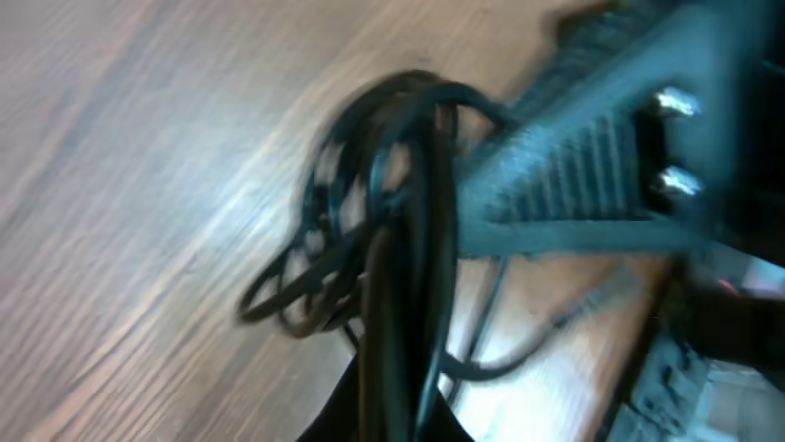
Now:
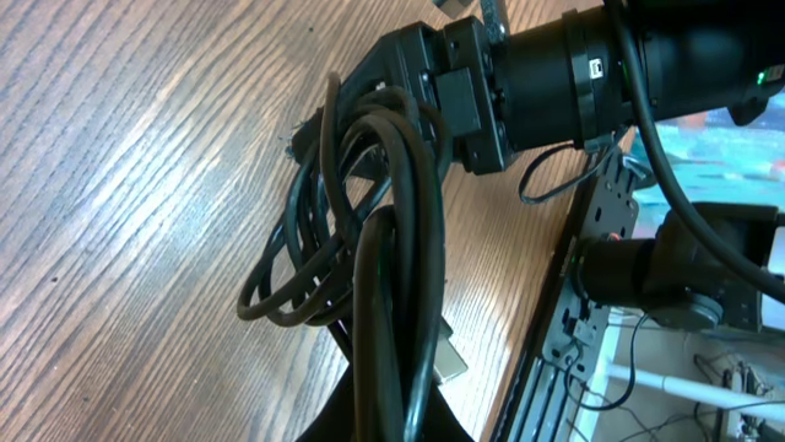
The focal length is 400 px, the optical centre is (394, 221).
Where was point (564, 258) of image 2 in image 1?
[663, 301]
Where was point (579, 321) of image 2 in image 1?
[677, 371]
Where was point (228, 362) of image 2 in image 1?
[323, 364]
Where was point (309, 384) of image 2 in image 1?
hidden
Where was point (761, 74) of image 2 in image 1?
moved
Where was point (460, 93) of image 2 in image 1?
hidden
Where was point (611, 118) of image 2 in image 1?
moved
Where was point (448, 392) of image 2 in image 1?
[527, 422]
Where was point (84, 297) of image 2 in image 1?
[210, 290]
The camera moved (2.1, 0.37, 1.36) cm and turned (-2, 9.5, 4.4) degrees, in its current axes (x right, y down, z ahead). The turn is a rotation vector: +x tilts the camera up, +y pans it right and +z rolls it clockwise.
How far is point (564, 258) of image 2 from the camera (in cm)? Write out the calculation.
Same point in image 1: (663, 301)
Lens distortion: small
Without the rotation = (663, 301) rotated by (2, -9.5, -4.4) degrees = (579, 264)
Disparity in x = 579 − 564 = 15 px
Pixels from centre = 579 − 394 = 185 px
Depth = (focal length × move right − pixels from centre × move ahead) ÷ disparity = (400 × 2.1 − 185 × 1.36) ÷ 15 = (840 − 251.6) ÷ 15 = 588.4 ÷ 15 = 39.2 cm
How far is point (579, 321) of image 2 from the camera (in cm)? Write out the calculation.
Same point in image 1: (677, 371)
Lens distortion: small
Without the rotation = (677, 371) rotated by (2, -9.5, -4.4) degrees = (594, 325)
Disparity in x = 594 − 579 = 15 px
Pixels from centre = 594 − 394 = 200 px
Depth = (focal length × move right − pixels from centre × move ahead) ÷ disparity = (400 × 2.1 − 200 × 1.36) ÷ 15 = (840 − 272) ÷ 15 = 568 ÷ 15 = 37.9 cm
